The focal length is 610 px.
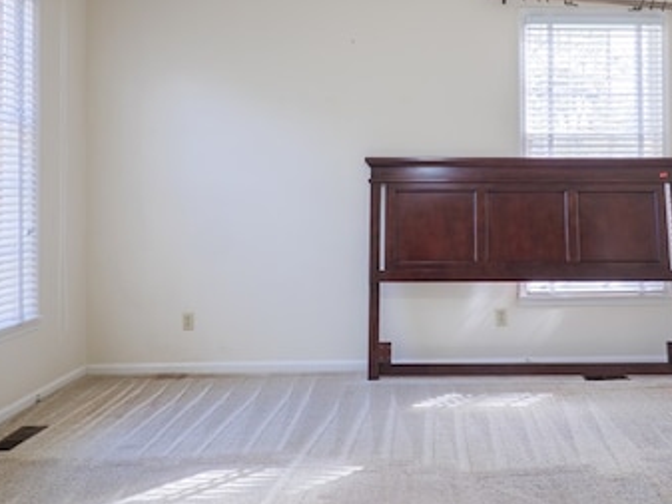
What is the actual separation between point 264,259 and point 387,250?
0.86 m

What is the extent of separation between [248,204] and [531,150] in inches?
74.1

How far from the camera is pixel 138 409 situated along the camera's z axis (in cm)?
364

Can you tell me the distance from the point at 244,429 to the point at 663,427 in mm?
2078

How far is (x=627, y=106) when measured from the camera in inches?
145

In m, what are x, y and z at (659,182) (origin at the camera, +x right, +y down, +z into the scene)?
(2.01, -0.42, 3.48)

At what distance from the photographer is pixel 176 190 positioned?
413cm

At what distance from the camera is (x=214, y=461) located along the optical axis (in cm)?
291

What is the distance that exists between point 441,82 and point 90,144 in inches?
90.9

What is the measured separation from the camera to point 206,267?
4155 millimetres

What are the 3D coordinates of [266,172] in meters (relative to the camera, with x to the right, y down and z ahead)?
(-0.43, -0.53, 4.03)

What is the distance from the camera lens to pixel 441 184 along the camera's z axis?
12.0 feet

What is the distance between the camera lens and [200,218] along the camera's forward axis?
163 inches

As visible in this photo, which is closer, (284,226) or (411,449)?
(411,449)

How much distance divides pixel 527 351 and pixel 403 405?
1.00 meters

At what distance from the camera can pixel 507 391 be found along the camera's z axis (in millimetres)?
3531

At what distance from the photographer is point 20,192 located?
3.62m

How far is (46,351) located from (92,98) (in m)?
1.58

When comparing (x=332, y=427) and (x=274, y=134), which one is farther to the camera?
(x=274, y=134)

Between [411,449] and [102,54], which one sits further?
[102,54]

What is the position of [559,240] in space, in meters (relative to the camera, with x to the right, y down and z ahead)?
(1.37, -0.07, 3.57)
